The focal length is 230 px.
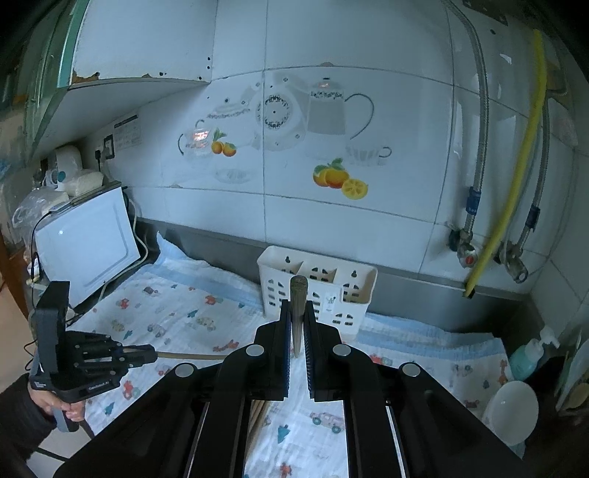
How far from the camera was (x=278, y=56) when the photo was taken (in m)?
0.291

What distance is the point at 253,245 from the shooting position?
19.20 inches

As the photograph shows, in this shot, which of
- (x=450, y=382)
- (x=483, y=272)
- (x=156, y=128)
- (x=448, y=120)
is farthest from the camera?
(x=156, y=128)

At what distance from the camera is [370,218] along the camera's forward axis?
15.27 inches

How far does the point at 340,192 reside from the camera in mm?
386

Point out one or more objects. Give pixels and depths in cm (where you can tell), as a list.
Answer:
- holder (346,291)
- cloth (184,316): 43.7 cm

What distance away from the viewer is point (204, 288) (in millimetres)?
517

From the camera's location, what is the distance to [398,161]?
0.323 meters

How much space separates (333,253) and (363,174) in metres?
0.169

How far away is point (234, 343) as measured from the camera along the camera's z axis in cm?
38.8

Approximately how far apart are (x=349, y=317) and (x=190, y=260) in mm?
419

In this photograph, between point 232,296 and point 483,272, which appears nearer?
point 483,272

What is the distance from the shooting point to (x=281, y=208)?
1.452 ft

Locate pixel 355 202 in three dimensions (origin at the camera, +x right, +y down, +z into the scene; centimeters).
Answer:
(11.0, -8.4, 38.4)

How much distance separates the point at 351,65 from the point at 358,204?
24.7cm

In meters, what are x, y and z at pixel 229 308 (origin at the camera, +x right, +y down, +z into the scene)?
(-0.139, 0.126, 0.467)

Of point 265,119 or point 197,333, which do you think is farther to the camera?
point 197,333

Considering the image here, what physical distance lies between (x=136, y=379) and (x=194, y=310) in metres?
0.205
